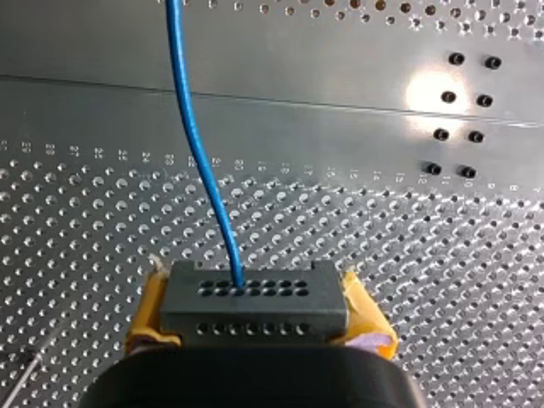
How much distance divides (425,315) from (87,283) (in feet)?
1.043

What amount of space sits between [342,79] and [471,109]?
111 millimetres

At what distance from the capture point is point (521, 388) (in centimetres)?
52.1

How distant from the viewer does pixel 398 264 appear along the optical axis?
0.474 m

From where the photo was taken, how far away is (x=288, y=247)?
464 millimetres

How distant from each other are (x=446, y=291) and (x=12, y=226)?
399 mm

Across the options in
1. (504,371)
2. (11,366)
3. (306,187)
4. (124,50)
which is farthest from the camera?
(504,371)

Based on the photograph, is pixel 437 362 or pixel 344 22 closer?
pixel 344 22

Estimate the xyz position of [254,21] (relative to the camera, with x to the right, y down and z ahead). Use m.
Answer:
(-0.014, -0.144, 0.408)

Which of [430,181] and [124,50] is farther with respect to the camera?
[430,181]

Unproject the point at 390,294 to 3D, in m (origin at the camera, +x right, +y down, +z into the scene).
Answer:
(0.110, 0.085, 0.483)

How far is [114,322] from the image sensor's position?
1.554 ft

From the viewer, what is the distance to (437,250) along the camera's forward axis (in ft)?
1.552

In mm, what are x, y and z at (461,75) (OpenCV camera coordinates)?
(154, -104, 430)

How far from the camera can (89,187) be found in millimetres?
436

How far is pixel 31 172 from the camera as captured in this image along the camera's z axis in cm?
43.0

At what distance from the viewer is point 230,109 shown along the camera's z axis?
425 millimetres

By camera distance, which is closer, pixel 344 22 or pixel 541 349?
pixel 344 22

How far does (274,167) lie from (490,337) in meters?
0.268

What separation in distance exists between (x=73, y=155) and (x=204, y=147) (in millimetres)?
111

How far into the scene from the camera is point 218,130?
43.0 cm

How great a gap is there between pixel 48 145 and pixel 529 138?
406 mm

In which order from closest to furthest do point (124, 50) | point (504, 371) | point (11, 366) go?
point (124, 50), point (11, 366), point (504, 371)
